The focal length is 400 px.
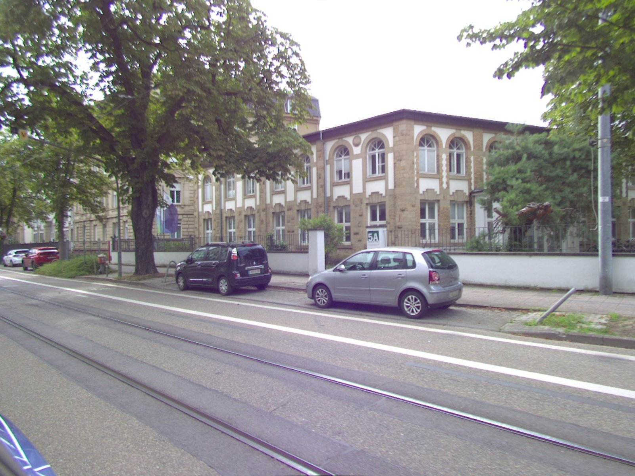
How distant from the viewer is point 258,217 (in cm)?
2823

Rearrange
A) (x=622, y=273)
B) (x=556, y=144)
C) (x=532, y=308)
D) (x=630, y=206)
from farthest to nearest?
(x=630, y=206)
(x=556, y=144)
(x=622, y=273)
(x=532, y=308)

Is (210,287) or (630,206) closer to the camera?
(210,287)

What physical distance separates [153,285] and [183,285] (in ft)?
8.58

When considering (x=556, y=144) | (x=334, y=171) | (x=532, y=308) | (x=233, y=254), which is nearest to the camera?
(x=532, y=308)

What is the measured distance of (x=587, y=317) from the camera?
7.10 meters

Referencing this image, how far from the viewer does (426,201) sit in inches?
836

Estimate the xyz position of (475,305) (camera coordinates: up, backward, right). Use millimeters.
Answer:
(-1519, -9108, 3667)

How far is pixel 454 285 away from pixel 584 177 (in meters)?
10.3

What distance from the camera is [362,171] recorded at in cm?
2230

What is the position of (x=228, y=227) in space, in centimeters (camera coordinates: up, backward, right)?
(78, -3134, -700)

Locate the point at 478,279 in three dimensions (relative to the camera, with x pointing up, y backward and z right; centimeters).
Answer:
(-121, -1194, 489)

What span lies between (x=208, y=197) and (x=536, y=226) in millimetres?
25139

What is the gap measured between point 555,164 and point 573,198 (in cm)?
196

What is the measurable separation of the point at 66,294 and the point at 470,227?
1906 centimetres

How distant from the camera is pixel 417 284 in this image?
7.98 m

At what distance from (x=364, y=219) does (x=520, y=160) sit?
29.7 ft

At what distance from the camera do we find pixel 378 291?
8.53 metres

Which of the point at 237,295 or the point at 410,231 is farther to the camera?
the point at 410,231

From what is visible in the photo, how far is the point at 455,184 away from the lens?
71.2ft

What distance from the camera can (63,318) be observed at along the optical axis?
8.38 meters

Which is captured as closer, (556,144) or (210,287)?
(210,287)

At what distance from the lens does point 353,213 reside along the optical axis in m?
22.7
